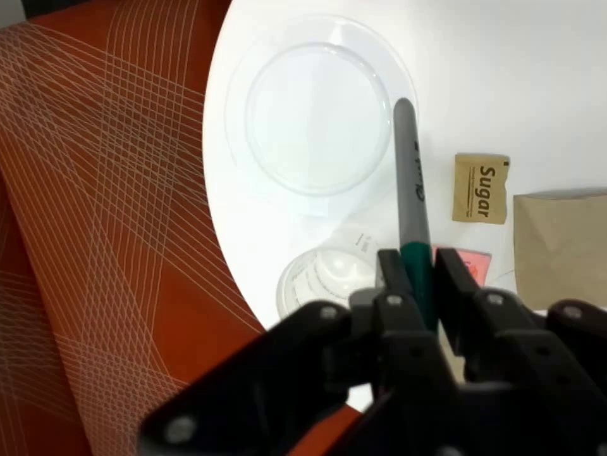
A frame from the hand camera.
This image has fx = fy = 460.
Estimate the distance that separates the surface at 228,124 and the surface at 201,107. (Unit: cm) 31.4
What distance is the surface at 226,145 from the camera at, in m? 0.468
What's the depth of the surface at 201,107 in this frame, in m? 0.748
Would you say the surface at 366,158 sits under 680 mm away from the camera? Yes.
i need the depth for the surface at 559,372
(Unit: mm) 88
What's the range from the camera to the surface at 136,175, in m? 0.798
